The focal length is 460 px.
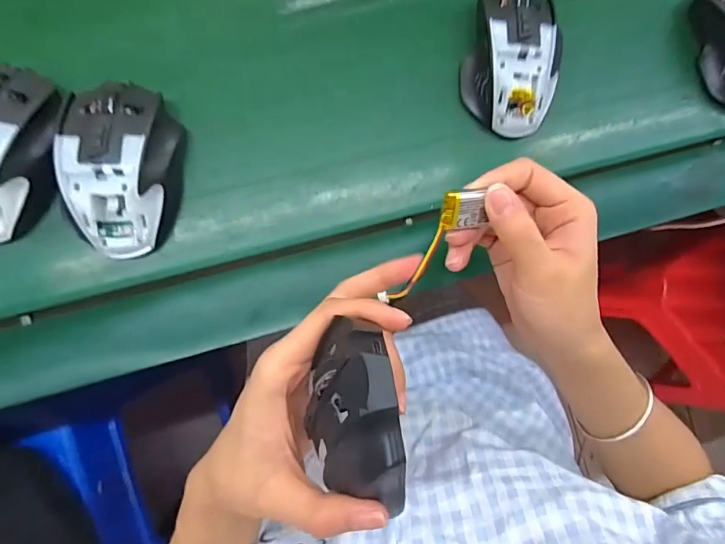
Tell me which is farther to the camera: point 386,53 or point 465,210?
point 386,53

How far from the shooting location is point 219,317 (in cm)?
33.8

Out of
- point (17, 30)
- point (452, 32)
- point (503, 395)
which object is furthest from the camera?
point (17, 30)

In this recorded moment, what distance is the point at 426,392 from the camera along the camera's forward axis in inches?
18.13

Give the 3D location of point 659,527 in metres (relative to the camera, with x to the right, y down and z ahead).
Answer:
(0.174, 0.149, 0.259)

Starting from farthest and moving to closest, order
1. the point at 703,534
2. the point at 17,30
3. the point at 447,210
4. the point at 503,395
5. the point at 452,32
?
the point at 17,30, the point at 503,395, the point at 452,32, the point at 703,534, the point at 447,210

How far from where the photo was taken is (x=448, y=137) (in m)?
0.356

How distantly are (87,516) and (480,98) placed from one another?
22.40 inches

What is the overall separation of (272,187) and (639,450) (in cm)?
34.4

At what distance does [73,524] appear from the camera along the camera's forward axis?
513 mm

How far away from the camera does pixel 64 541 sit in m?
0.505

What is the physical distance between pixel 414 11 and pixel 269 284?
0.240m

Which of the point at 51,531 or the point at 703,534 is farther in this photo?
the point at 51,531

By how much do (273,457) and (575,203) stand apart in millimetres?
197

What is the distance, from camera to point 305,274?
0.345 metres

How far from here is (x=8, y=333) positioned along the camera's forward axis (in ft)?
1.119

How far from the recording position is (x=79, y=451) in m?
0.547

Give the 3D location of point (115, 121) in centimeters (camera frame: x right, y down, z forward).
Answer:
(-15.9, -9.9, 31.2)

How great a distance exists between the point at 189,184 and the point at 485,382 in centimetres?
34.6

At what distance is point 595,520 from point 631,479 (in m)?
0.130

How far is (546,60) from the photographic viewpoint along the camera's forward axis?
0.319 metres

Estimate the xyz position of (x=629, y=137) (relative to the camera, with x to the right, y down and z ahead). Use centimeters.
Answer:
(22.2, -11.1, 35.5)

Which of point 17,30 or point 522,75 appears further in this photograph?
point 17,30
